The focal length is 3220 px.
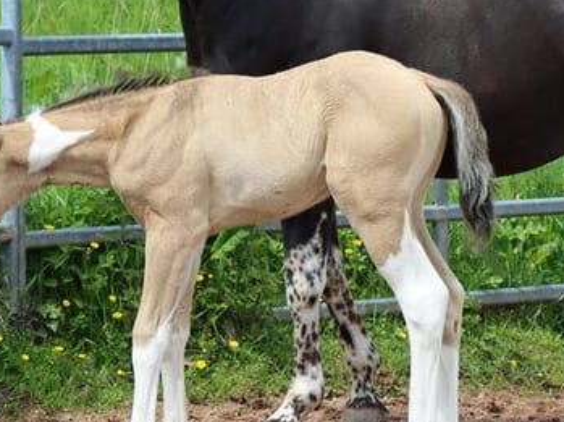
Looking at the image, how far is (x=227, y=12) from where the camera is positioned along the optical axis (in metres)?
11.3

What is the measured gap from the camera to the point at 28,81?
1497 centimetres

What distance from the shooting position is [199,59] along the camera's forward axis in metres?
11.5

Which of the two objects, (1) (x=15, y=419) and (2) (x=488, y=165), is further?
(1) (x=15, y=419)

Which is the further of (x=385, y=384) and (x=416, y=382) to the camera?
(x=385, y=384)

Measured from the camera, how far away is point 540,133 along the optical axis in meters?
11.7

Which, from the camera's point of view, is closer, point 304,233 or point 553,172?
point 304,233

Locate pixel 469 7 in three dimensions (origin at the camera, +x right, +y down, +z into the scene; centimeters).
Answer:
(66, -72, 1139)

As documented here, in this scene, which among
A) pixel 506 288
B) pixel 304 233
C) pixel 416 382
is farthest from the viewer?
pixel 506 288

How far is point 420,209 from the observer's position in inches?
389

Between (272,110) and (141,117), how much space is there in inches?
17.9

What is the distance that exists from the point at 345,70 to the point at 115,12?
7077 mm

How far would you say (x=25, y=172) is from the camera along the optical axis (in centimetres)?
1007

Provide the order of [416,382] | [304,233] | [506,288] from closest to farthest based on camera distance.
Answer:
[416,382]
[304,233]
[506,288]

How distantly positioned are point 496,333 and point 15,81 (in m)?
2.49

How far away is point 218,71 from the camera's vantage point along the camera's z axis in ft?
36.9

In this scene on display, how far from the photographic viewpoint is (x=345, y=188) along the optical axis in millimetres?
9548

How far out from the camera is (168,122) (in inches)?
392

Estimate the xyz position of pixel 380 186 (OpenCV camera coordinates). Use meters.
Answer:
(0.29, -0.07, 9.47)

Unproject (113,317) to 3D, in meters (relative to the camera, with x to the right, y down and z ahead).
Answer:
(-0.66, 0.42, 12.59)

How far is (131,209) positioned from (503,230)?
4605 millimetres

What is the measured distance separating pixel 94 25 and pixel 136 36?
382cm

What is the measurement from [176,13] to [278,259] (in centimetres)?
393
